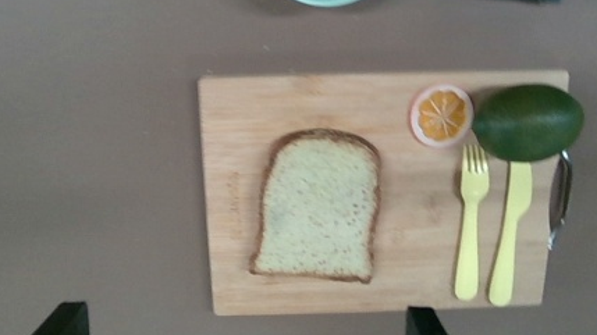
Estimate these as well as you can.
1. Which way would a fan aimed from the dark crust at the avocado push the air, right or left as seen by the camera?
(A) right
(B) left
(A) right
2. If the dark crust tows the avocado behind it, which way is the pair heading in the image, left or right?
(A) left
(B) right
(A) left
